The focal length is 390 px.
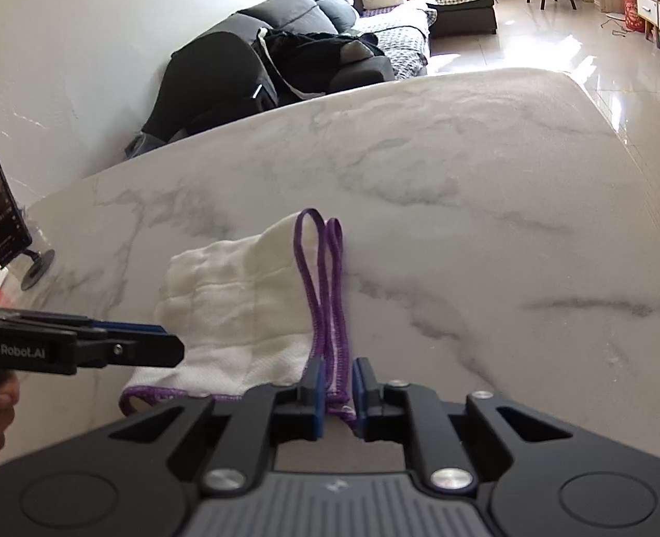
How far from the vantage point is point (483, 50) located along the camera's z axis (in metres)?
2.310

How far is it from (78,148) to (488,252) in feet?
3.934

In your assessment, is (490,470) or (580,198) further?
(580,198)

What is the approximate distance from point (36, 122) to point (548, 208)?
1.213 meters

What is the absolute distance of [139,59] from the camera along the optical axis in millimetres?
1155

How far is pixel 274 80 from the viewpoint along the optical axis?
3.778ft

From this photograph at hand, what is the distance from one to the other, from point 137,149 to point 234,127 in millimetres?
638

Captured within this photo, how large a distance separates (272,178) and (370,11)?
2974 millimetres

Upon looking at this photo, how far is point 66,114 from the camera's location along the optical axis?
0.905 metres

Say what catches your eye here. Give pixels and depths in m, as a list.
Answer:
- purple hem (326, 320): 0.209 m
- sofa (294, 12): 1.794 m

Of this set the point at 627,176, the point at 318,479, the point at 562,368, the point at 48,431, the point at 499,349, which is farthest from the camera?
the point at 48,431

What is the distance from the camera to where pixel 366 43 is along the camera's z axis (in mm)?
1180

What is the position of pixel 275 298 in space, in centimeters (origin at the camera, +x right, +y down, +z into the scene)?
(-3.3, 1.8, 23.1)

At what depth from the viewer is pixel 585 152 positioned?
24.3 cm

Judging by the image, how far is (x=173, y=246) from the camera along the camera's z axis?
0.349 m

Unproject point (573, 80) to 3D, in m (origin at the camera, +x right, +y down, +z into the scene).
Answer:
(0.262, -0.206, 0.321)

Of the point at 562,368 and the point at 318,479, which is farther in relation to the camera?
the point at 562,368

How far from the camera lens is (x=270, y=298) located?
23.2 cm
